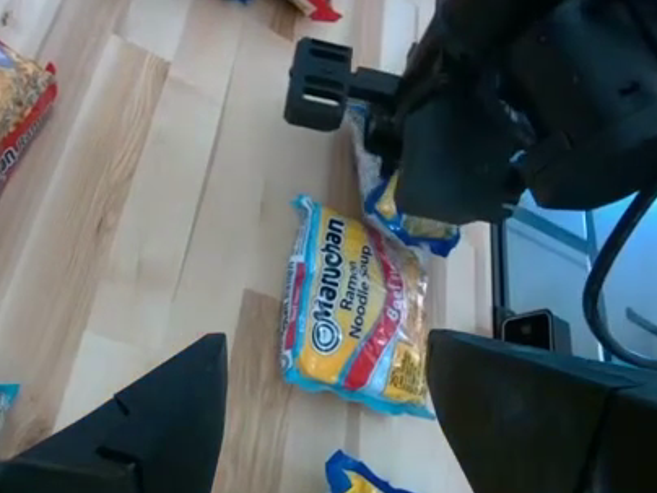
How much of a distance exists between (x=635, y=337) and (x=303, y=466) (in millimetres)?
2082

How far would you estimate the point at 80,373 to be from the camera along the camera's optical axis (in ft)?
0.87

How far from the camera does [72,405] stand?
0.847 feet

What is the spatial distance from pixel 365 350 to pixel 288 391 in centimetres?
5.5

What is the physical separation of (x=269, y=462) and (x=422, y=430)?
12.7 centimetres

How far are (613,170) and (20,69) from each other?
0.29 m

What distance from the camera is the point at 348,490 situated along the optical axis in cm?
28.2

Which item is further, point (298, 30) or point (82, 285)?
point (298, 30)

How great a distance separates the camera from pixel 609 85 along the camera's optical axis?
195 mm

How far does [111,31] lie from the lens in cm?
35.0

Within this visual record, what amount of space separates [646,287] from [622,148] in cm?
233.8

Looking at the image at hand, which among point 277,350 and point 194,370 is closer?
point 194,370

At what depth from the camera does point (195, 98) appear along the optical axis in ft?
1.22

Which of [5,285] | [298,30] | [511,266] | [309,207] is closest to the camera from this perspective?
[5,285]

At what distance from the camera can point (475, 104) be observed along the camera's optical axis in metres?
0.27

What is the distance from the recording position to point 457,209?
0.27 meters

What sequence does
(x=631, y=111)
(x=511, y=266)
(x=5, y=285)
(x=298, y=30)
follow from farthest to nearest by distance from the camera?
(x=511, y=266) > (x=298, y=30) > (x=5, y=285) > (x=631, y=111)

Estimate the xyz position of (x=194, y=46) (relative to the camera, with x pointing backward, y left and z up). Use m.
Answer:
(-0.387, 0.100, 0.148)

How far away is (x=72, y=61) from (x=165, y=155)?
83 millimetres

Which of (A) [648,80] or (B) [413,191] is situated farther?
(B) [413,191]

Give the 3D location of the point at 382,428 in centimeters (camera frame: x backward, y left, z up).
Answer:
(-36.5, -3.7, -12.6)

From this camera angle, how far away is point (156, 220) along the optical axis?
322mm

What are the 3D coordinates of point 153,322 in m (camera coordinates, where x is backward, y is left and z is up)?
(-0.298, 0.102, -0.045)
